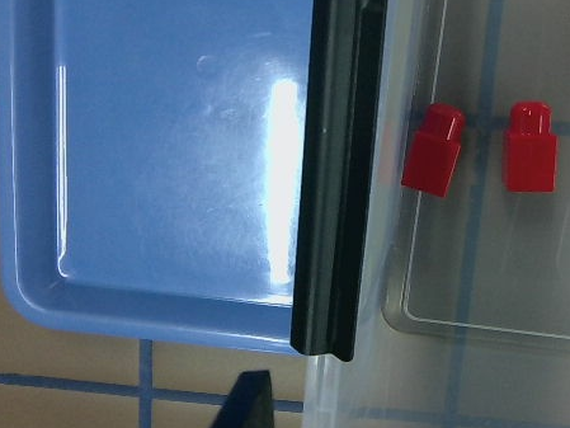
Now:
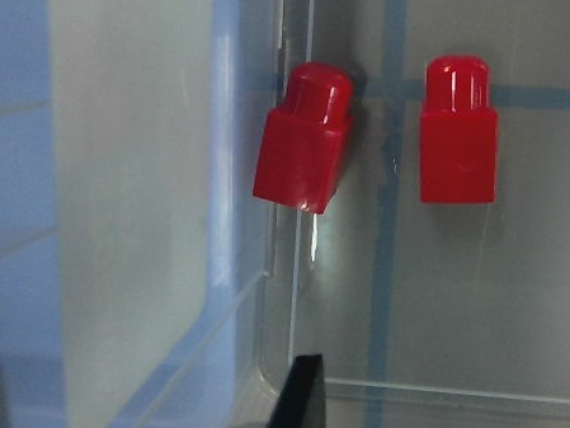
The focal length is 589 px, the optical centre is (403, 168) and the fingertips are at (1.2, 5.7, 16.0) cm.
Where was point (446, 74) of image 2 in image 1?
[524, 112]
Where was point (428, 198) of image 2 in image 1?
[512, 188]
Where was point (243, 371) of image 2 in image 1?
[377, 315]
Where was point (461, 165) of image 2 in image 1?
[534, 168]
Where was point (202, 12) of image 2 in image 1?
[400, 74]
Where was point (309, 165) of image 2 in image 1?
[438, 166]
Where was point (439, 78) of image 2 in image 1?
[519, 114]
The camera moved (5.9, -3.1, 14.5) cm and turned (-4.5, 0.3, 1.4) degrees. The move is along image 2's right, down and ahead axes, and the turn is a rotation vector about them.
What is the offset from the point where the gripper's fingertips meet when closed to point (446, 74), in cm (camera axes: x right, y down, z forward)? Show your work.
Match in image 1: (524, 112)
Lens distortion: small
Corrected for the turn = (524, 112) rotated by (4.5, -0.3, -1.4) degrees = (520, 62)
Parallax in x = 520 - 446 = 74 px
Pixels from centre = 520 - 403 = 117 px
Depth = (focal length * move right - pixels from centre * move ahead) / parallax = (589 * 5.9 - 117 * 14.5) / 74 = (3475.1 - 1696.5) / 74 = 1778.6 / 74 = 24.0 cm
Right of the camera = (x - centre x) * depth / focal length = (446 - 403) * 24.0 / 589 = 1.8 cm
Down from the camera = (y - centre y) * depth / focal length = (74 - 168) * 24.0 / 589 = -3.8 cm
Offset = (right, down, depth) - fingertips = (1.8, -3.8, 24.0) - (1.2, 5.7, 16.0) = (0.6, -9.5, 8.0) cm
Between the fingers? no
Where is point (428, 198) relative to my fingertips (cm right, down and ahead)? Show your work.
Match in image 1: (512, 188)
Lens distortion: small
Corrected for the turn = (512, 188) rotated by (4.5, -0.3, -1.4) degrees = (509, 139)
Parallax in x = 509 - 428 = 81 px
Pixels from centre = 509 - 403 = 106 px
Depth = (focal length * move right - pixels from centre * move ahead) / parallax = (589 * 5.9 - 106 * 14.5) / 81 = (3475.1 - 1537) / 81 = 1938.1 / 81 = 23.9 cm
Right of the camera = (x - centre x) * depth / focal length = (428 - 403) * 23.9 / 589 = 1.0 cm
Down from the camera = (y - centre y) * depth / focal length = (198 - 168) * 23.9 / 589 = 1.2 cm
Offset = (right, down, depth) - fingertips = (1.0, 1.2, 23.9) - (1.2, 5.7, 16.0) = (-0.2, -4.5, 7.9) cm
Between the fingers? no
